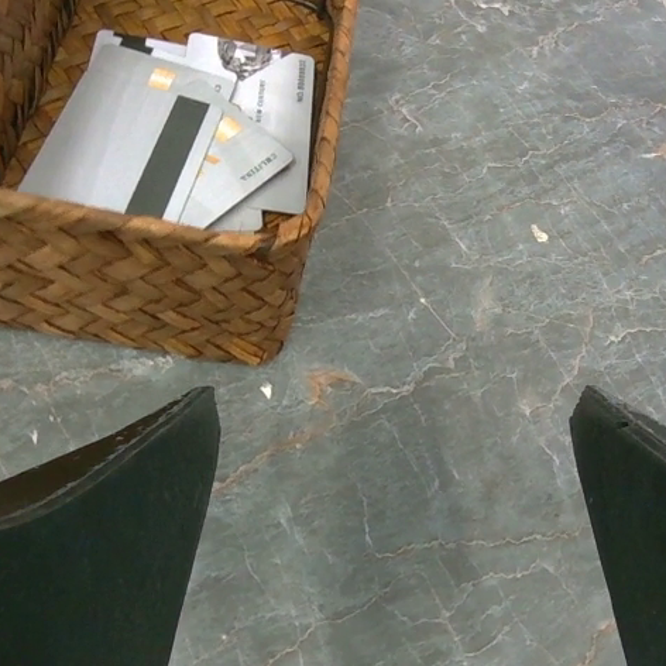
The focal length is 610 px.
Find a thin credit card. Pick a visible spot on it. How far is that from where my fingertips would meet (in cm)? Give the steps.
Where the fingertips would meet: at (395, 398), depth ~ 15.0 cm
Thin credit card: at (129, 140), depth ~ 22.7 cm
Ahead = object depth - fingertip depth = 22.7 - 15.0 = 7.7 cm
Right of the fingertips ~ -10.0 cm
Down from the fingertips ~ -8.7 cm
Straight-line distance = sqrt(ahead**2 + right**2 + down**2) = sqrt(7.7**2 + (-10.0)**2 + (-8.7)**2) = 15.3 cm
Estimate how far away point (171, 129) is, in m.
0.23
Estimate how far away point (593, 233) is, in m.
0.29
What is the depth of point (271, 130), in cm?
25.1
